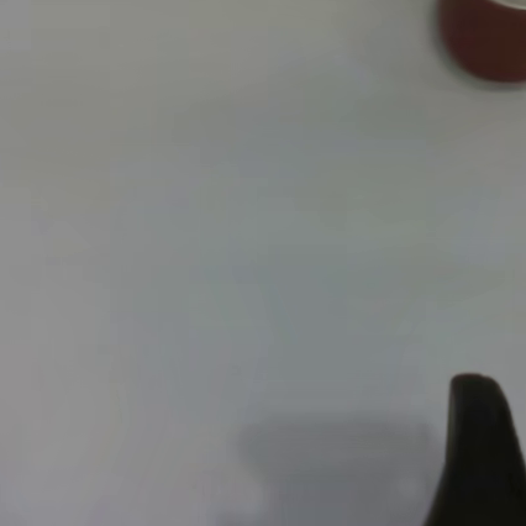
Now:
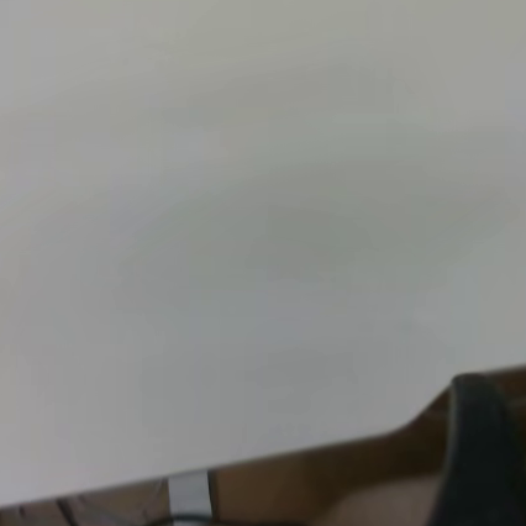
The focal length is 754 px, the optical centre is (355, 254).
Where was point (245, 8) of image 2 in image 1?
[390, 84]
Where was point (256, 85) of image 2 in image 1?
[386, 175]
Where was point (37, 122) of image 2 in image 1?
[158, 175]
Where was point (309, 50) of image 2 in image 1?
[450, 144]
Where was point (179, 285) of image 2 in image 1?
[270, 382]
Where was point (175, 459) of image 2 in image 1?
out of view
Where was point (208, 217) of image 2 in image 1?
[311, 314]
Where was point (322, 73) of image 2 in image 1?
[460, 174]
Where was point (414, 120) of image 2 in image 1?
out of view
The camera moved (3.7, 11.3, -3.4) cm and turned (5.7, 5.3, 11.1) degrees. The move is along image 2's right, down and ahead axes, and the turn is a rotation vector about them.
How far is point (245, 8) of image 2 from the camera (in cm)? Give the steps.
In image 1: (390, 84)
Lens distortion: small
Corrected for the turn = (390, 84) rotated by (-5.7, -5.3, -11.1) degrees = (295, 164)
Disparity in y = 164 - 8 = 156 px
Pixels from centre = 164 - 254 = -90 px
Depth = (focal length * move down - pixels from centre * move ahead) / disparity = (754 * 11.3 - (-90) * (-3.4)) / 156 = (8520.2 - 306) / 156 = 8214.2 / 156 = 52.7 cm
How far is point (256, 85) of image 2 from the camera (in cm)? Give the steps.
In image 1: (386, 175)
Lens distortion: small
Corrected for the turn = (386, 175) rotated by (-5.7, -5.3, -11.1) degrees = (308, 252)
Disparity in y = 252 - 85 = 167 px
Pixels from centre = 252 - 254 = -2 px
Depth = (focal length * move down - pixels from centre * move ahead) / disparity = (754 * 11.3 - (-2) * (-3.4)) / 167 = (8520.2 - 6.8) / 167 = 8513.4 / 167 = 51.0 cm
